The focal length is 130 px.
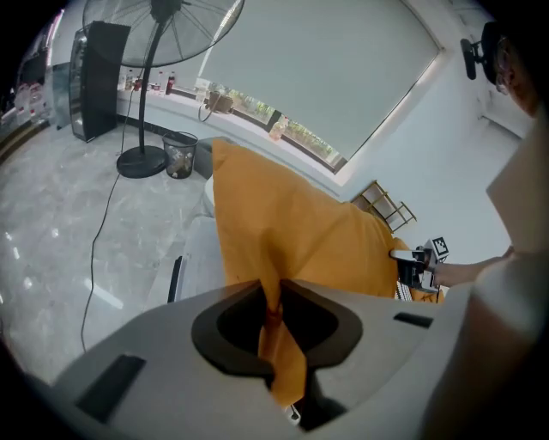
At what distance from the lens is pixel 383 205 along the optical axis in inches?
54.28

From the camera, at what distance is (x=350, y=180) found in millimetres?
1224

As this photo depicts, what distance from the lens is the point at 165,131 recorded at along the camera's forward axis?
91.3cm

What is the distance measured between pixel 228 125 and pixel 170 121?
591mm

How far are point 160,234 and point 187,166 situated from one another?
1.635 ft

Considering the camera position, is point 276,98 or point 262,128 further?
point 262,128

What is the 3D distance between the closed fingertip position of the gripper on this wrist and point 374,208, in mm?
1858

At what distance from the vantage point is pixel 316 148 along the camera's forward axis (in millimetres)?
1307

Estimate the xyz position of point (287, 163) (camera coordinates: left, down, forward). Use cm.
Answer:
(-15.2, -50.3, 115.0)

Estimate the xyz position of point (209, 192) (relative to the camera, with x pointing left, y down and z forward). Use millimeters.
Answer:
(322, -130, 636)

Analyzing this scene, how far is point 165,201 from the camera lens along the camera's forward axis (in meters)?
0.64

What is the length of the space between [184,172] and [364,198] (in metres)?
1.81

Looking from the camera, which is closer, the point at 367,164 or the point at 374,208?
the point at 367,164

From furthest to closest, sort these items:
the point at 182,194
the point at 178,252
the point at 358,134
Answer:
1. the point at 358,134
2. the point at 182,194
3. the point at 178,252

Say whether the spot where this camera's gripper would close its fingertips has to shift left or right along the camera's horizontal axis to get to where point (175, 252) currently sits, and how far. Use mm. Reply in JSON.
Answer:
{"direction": "left", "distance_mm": 466}

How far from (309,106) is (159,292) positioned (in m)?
1.62

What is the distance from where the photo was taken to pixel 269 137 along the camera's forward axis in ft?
3.47

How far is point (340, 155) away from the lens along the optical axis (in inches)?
51.47

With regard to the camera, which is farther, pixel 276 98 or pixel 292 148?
pixel 292 148

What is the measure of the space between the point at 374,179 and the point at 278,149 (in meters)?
1.08

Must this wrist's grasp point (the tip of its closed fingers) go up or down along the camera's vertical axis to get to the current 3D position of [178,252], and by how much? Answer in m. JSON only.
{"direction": "down", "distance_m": 0.112}

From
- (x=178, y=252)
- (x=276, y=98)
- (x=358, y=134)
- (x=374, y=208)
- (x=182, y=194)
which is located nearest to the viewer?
(x=178, y=252)

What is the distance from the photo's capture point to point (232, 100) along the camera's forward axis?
92.4cm

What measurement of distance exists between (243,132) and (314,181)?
2.679ft

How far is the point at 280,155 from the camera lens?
1102 millimetres

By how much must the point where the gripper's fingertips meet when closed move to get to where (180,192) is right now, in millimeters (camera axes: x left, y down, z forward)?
(587, -212, 615)

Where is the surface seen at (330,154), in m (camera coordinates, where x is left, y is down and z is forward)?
(-0.682, -0.733, 1.336)
